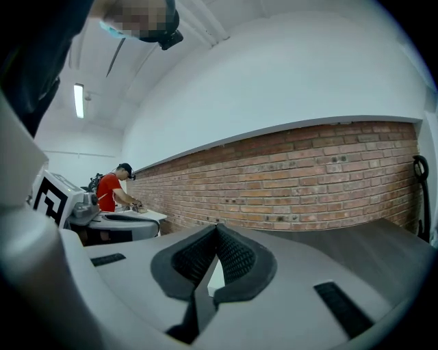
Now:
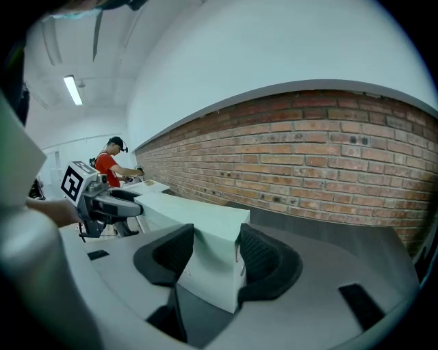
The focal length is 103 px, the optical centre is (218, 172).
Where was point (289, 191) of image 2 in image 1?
[290, 209]
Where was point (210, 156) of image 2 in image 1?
[214, 185]
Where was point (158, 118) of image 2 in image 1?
[162, 146]
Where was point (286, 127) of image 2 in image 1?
[282, 157]
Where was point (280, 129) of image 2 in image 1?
[277, 159]
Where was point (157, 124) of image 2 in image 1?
[160, 152]
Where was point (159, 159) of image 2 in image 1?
[155, 187]
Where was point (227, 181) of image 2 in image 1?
[232, 207]
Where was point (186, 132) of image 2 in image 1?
[190, 162]
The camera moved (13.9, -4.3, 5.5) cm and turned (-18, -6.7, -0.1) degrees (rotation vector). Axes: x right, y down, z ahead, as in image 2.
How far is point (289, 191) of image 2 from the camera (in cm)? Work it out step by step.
Same point in image 1: (290, 209)
Lens distortion: too large to triangulate
Depth by eye ≈ 51.4 cm
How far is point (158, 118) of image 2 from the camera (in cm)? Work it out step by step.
Same point in image 1: (162, 146)
Lens distortion: too large to triangulate
Depth by eye ≈ 101.5 cm
